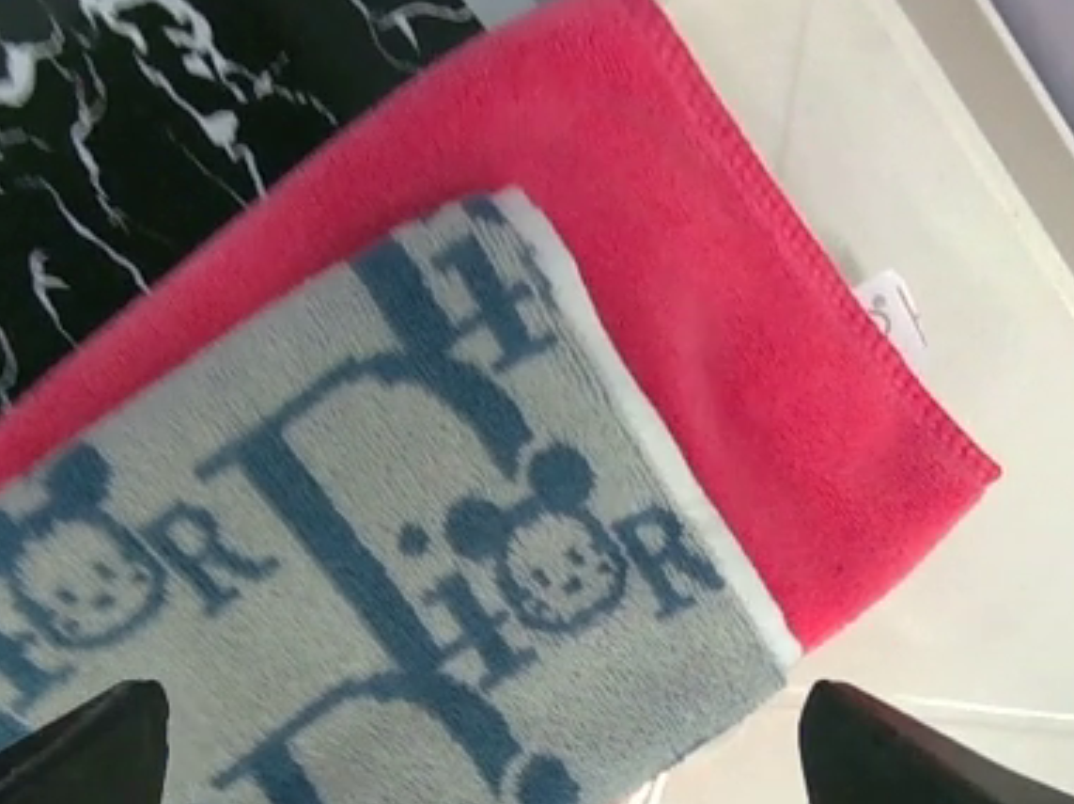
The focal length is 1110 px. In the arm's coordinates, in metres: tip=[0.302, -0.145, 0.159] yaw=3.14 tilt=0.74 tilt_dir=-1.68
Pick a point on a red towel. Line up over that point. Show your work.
Red towel: at (832, 464)
Going straight down, the gripper lands at: (452, 621)
Gap right in the picture ~ 0.085 m
Gap up in the picture ~ 0.029 m
Picture right, in the arm's axes = (cos(yaw), sin(yaw)) = (cos(3.14), sin(3.14)) = (-1.000, 0.002)
Picture up, in the arm's axes = (-sin(yaw), cos(yaw)) = (-0.002, -1.000)
Move = gap right * picture right + gap up * picture up = 0.085 * (-1.000, 0.002) + 0.029 * (-0.002, -1.000) = (-0.085, -0.029) m
New position = tip + move = (0.302, -0.145) + (-0.085, -0.029) = (0.217, -0.174) m
Length of the move = sqrt((-0.085)**2 + (-0.029)**2) = 0.090 m
Lined up before moving (within 0.02 m)? 0.090 >= 0.02, so no
